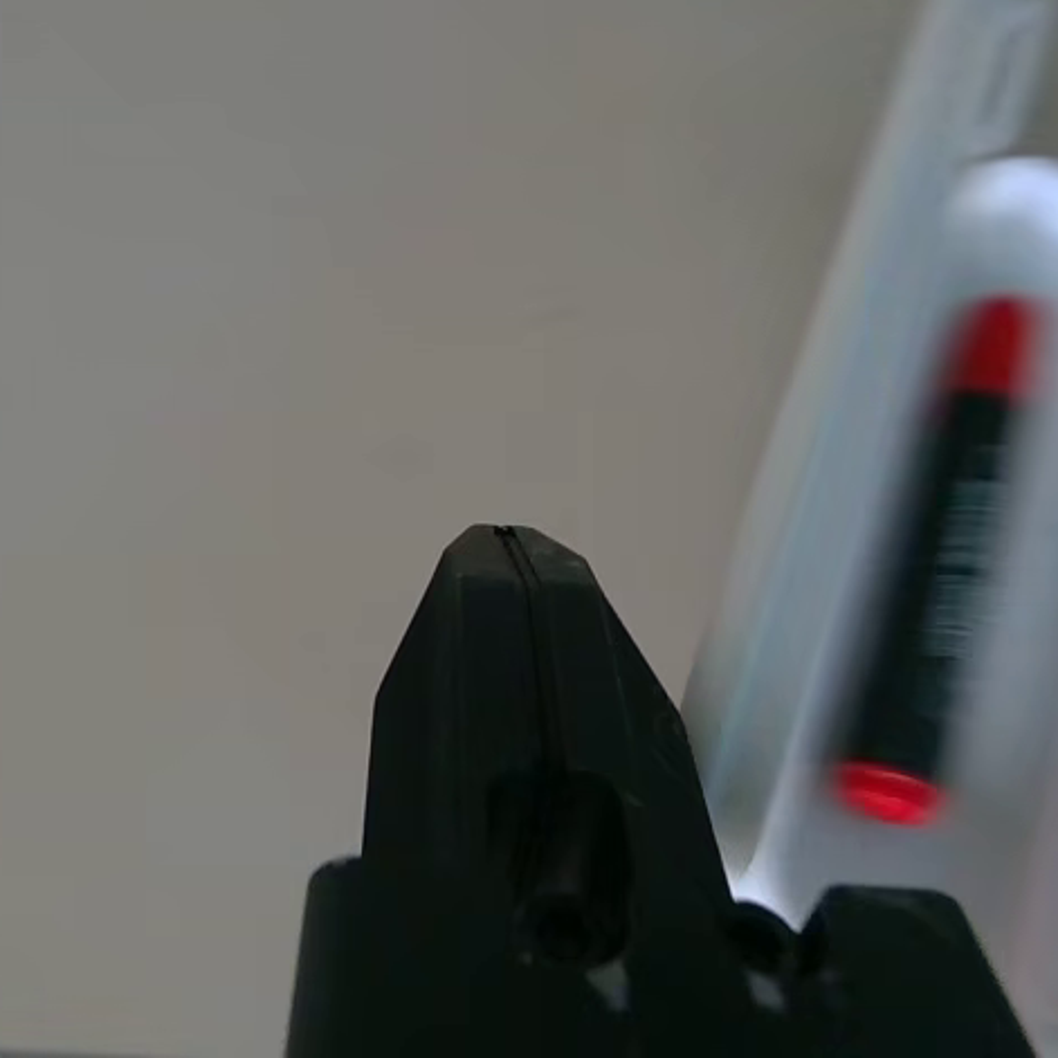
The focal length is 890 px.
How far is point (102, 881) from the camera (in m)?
0.165
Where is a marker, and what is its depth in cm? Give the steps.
Pixel: (924, 630)
Edge pixels: (896, 547), (992, 569)
Span in pixels = sqrt((992 - 896)**2 + (569 - 547)**2) = 98 px
Physical span ~ 1.9 cm
Depth = focal length * physical span / span in pixels = 890 * 1.9 / 98 = 17.3 cm
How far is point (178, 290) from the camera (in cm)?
22.3
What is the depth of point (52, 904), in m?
0.164
